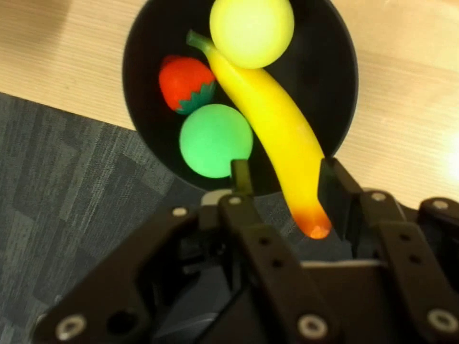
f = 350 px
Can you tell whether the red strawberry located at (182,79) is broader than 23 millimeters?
yes
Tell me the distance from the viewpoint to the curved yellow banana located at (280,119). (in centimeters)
24.9
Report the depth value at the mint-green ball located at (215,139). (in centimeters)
27.3
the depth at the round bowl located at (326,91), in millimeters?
278
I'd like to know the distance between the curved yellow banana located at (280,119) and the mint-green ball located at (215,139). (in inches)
2.2
